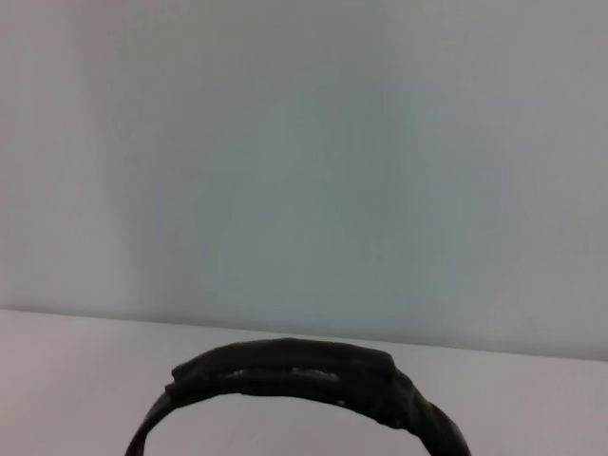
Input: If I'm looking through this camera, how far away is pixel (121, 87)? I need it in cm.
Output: 46.4cm
